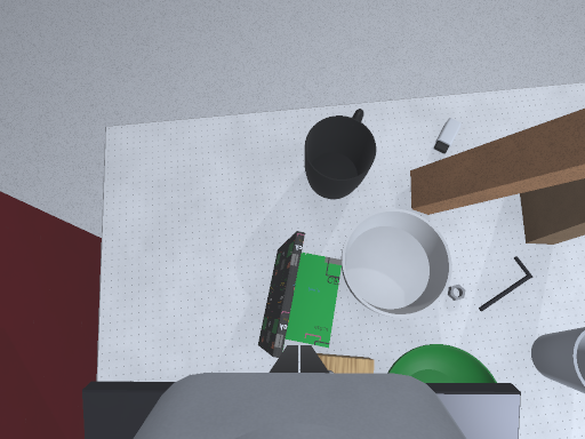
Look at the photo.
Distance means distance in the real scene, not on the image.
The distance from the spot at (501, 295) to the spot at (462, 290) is 0.046 m.
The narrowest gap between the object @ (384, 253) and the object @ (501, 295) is 0.060 m.
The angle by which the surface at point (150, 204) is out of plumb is 90°.
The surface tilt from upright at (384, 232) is 88°.
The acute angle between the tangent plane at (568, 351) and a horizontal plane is 84°.
